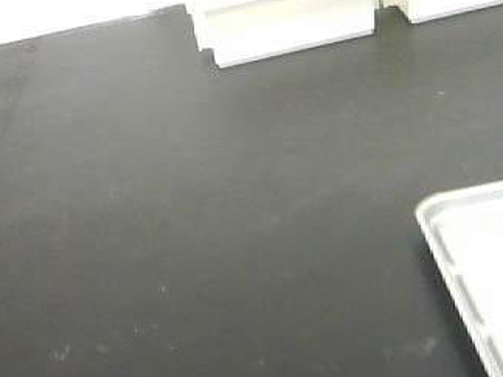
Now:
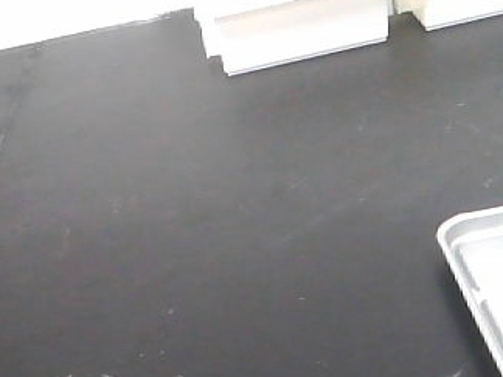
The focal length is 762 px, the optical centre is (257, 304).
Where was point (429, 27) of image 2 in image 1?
[414, 20]
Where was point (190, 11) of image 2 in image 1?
[182, 7]
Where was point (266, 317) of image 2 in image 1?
[253, 292]
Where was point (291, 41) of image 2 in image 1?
[280, 33]
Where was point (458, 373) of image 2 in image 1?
[433, 340]
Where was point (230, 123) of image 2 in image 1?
[221, 112]
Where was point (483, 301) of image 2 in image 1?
[458, 275]
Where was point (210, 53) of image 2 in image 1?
[202, 46]
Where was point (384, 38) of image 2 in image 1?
[370, 30]
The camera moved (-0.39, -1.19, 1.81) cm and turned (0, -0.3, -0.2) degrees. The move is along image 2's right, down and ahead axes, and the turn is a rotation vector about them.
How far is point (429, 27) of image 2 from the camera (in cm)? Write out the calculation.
In image 1: (414, 20)
Lens distortion: small
With the camera's turn undone = (414, 20) rotated by (0, 0.3, 0.2) degrees = (419, 20)
Shift in x = 419 − 429 = -10 px
Pixels from centre = 419 − 257 = 162 px
Depth = (focal length × move right − pixels from centre × move ahead) ÷ shift = (762 × (-0.39) − 162 × 1.81) ÷ (-10) = (-297.18 − 293.22) ÷ (-10) = -590.4 ÷ (-10) = 59.0 cm
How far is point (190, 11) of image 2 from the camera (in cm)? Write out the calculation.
In image 1: (182, 7)
Lens distortion: small
With the camera's turn undone = (182, 7) rotated by (0, 0.3, 0.2) degrees = (187, 7)
Shift in y = 7 − 11 = -4 px, too small to triangulate
Estimated depth ≈ 75.9 cm
